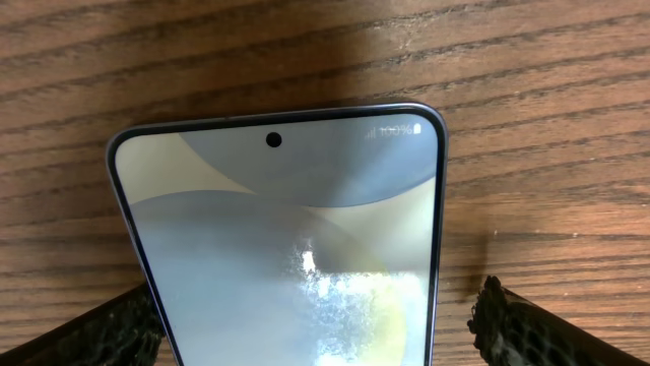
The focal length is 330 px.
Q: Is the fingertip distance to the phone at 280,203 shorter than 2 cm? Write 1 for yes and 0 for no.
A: 0
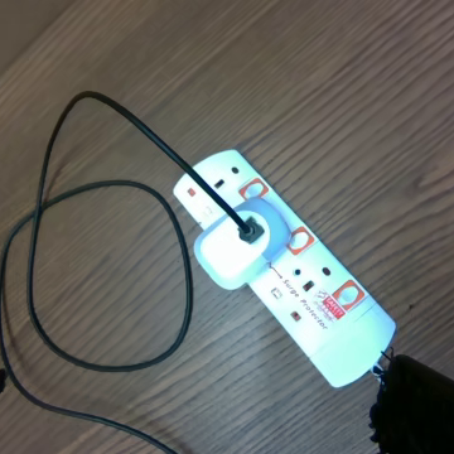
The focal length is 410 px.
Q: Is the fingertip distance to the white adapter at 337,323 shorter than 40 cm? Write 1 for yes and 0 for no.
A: 1
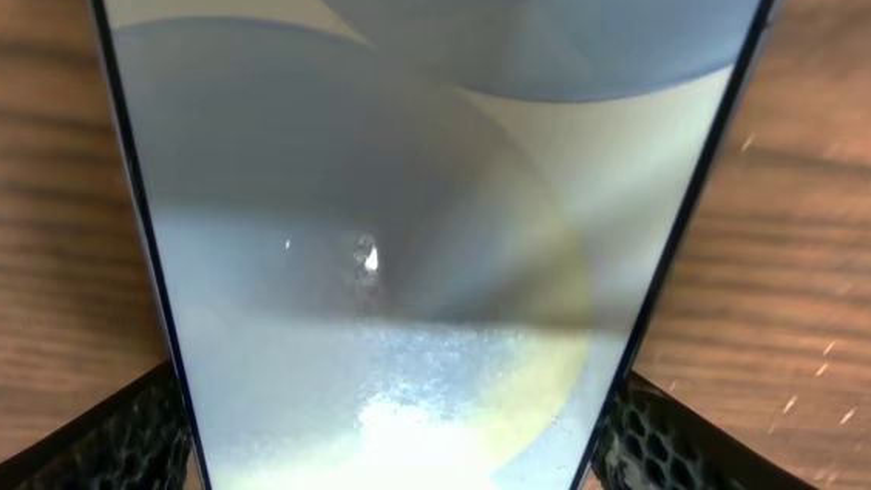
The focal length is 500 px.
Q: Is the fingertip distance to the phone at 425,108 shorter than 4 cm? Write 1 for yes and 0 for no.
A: 0
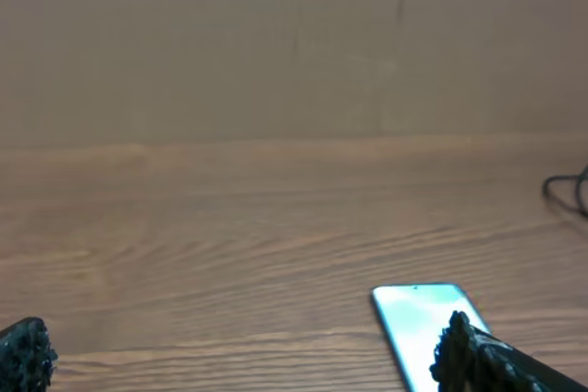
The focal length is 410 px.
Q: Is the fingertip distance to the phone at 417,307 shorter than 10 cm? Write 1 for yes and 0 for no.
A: 0
